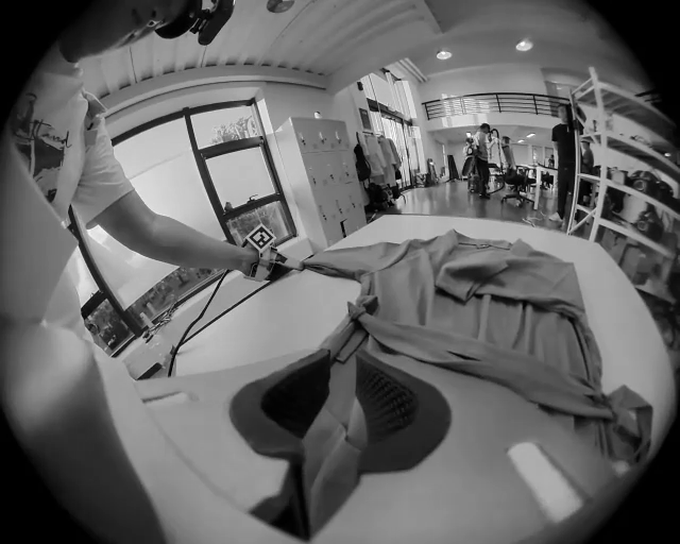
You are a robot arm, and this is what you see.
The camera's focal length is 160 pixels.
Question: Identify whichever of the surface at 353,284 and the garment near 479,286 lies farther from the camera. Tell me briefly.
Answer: The surface at 353,284, it's more distant.

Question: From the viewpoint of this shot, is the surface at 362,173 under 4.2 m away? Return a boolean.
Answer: True

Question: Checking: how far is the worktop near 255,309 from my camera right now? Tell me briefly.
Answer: Close to 0.4 m.

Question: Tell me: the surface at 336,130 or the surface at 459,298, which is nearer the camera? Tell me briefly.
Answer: The surface at 459,298 sits closer.

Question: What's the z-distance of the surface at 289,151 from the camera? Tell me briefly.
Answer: The camera is 1.6 m from the surface at 289,151.

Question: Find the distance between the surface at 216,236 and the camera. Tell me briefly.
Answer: Its depth is about 1.7 m.

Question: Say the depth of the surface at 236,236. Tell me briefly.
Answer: Approximately 1.9 m.

